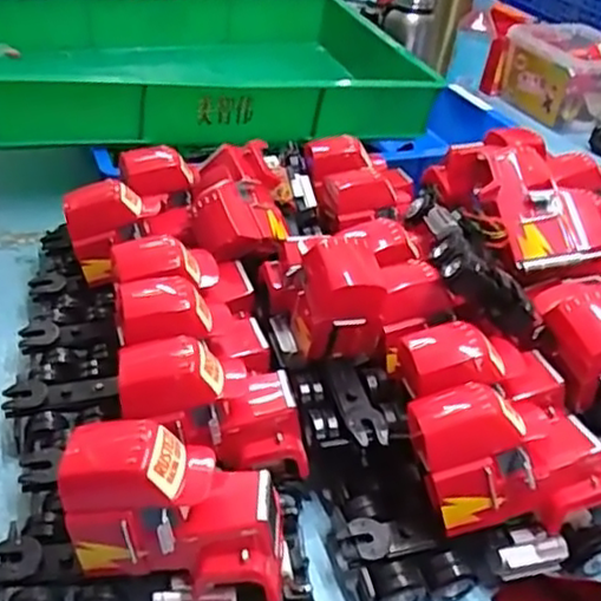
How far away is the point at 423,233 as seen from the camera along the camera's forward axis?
67.3cm

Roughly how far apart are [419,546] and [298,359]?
0.529 ft

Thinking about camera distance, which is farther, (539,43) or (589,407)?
(539,43)

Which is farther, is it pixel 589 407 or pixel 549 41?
pixel 549 41

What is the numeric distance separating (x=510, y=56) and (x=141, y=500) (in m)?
1.067

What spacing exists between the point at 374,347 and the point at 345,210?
19.0cm

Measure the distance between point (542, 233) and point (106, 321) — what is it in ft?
1.225

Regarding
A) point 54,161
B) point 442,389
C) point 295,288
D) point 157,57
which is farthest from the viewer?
point 157,57

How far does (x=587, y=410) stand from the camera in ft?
1.899

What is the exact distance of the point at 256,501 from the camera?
41.4 cm

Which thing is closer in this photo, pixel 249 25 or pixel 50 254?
pixel 50 254

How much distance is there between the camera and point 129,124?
0.767 m

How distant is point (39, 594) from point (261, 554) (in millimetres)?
134

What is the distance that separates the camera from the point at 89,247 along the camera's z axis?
621mm

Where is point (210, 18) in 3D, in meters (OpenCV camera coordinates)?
(-0.131, -0.409, 1.040)

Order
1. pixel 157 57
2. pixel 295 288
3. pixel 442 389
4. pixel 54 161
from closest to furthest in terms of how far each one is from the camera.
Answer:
pixel 442 389 < pixel 295 288 < pixel 54 161 < pixel 157 57

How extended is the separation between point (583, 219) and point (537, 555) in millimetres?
285

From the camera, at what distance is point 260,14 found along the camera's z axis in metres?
1.065

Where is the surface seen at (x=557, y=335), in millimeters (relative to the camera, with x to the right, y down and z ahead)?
(189, 26, 551)

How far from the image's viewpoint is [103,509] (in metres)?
0.395

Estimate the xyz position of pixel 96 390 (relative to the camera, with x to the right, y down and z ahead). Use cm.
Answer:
(-15.8, 6.9, 54.8)

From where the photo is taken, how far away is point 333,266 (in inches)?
21.57

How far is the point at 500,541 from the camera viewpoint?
1.593 ft
